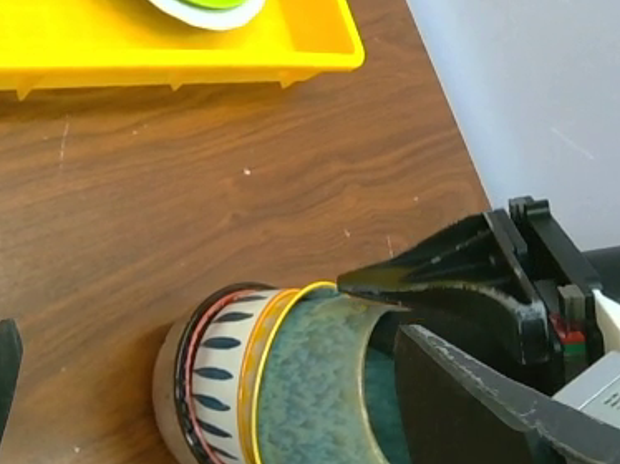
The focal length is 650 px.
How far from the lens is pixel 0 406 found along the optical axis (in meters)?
0.131

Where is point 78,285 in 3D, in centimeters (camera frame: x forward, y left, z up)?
(39.1, 14.5, -3.4)

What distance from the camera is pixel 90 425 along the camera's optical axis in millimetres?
373

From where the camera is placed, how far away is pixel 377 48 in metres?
0.725

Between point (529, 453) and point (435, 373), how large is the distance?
0.037m

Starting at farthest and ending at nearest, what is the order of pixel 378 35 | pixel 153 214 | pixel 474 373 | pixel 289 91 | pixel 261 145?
pixel 378 35 → pixel 289 91 → pixel 261 145 → pixel 153 214 → pixel 474 373

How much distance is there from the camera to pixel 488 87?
0.837 m

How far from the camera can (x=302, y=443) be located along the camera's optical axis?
31.8 centimetres

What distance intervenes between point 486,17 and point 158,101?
498mm

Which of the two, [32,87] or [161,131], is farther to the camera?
[161,131]

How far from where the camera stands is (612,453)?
0.081 metres

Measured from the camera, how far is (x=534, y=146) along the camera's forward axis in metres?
0.821

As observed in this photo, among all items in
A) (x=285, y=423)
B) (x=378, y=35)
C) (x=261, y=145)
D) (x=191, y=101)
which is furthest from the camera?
(x=378, y=35)

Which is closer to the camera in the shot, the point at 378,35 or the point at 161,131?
the point at 161,131

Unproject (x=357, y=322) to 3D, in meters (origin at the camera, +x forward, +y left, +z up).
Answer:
(0.328, -0.023, -0.045)

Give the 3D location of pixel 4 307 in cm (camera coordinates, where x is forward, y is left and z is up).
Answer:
(35.5, 17.6, -4.4)

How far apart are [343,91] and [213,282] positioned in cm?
27.8

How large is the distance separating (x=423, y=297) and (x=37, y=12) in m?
0.321

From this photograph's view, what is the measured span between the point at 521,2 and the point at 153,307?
59.7 cm

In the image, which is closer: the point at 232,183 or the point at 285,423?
the point at 285,423

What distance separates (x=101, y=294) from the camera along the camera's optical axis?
1.318 ft

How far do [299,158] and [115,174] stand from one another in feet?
0.628

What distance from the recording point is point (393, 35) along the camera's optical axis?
29.97 inches
